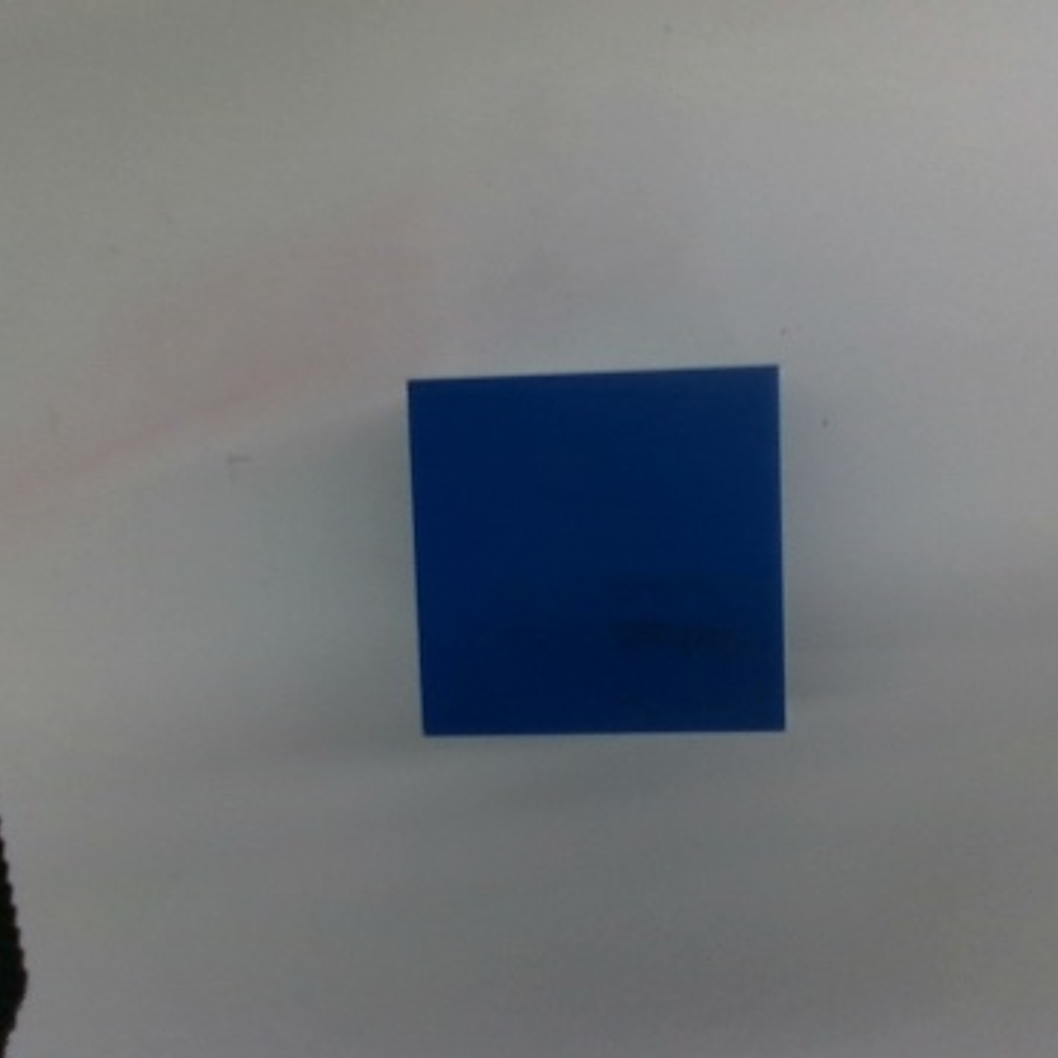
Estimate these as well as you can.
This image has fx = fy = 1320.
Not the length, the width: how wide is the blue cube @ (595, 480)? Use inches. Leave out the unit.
1.8
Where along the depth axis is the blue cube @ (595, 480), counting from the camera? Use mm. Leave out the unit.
168
